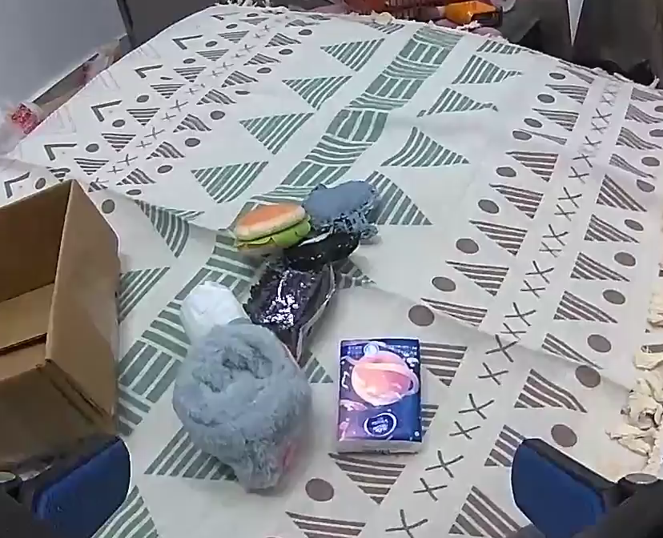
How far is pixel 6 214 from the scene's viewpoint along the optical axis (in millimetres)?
448

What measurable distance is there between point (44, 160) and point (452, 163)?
0.461 meters

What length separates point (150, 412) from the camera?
393mm

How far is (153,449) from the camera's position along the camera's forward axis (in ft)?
1.222

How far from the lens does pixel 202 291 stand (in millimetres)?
398

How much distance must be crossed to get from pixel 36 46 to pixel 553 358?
1.666 m

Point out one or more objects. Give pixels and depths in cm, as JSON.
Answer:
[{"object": "fluffy blue toy", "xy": [241, 403], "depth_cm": 32.2}]

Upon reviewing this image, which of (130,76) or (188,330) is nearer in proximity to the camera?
(188,330)

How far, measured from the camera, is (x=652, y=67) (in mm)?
841

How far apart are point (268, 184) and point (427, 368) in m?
0.245

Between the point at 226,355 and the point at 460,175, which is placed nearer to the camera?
the point at 226,355

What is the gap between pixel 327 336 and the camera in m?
0.413

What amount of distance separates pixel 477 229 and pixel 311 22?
0.431 meters

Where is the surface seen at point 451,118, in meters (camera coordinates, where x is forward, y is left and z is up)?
(0.552, -0.114, 0.144)

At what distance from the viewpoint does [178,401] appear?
0.330m

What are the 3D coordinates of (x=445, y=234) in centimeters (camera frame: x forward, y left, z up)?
(46.6, -9.0, 2.8)

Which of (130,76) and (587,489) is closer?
(587,489)

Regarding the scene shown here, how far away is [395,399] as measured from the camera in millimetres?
356
